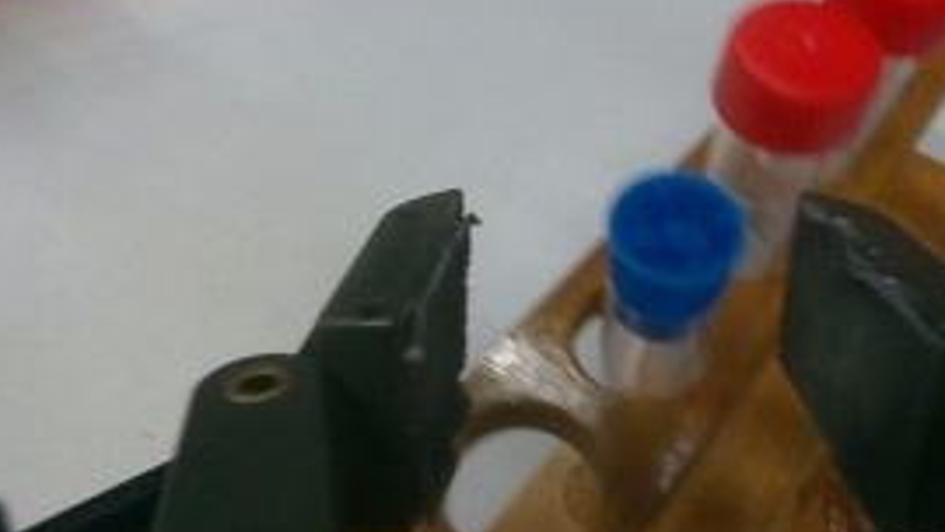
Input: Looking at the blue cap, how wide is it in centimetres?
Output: 1.5 centimeters
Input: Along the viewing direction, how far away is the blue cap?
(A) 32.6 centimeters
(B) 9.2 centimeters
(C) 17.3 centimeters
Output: B
